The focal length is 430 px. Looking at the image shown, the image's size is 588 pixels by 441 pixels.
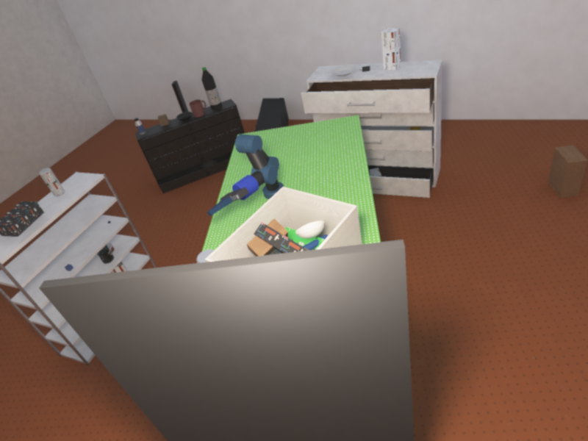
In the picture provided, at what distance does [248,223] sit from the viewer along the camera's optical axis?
1400 mm

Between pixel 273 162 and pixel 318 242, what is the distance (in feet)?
1.575

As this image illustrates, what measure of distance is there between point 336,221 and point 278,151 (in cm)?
83.8

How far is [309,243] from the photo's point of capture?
1434 mm

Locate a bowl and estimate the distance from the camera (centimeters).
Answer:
(310,227), 148.7 centimeters

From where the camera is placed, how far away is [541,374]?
167.3 cm

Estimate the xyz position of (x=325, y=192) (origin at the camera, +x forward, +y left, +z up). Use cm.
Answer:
(181.5, -13.6, 11.7)

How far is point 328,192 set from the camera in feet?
5.955

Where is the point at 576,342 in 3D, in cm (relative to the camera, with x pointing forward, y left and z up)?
(174.3, -115.6, -50.1)

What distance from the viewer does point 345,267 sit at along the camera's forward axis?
76.8 cm

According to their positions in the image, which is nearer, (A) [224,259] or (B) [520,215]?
(A) [224,259]

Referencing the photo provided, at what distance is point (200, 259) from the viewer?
4.821 ft

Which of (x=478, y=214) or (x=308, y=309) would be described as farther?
(x=478, y=214)

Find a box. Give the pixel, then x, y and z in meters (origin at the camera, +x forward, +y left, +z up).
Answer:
(277,239), at (1.289, 0.050, -0.059)

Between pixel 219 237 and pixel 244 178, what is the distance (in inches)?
11.01

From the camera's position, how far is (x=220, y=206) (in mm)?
1525

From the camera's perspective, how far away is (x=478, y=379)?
1705mm

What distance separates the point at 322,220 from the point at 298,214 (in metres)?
0.127
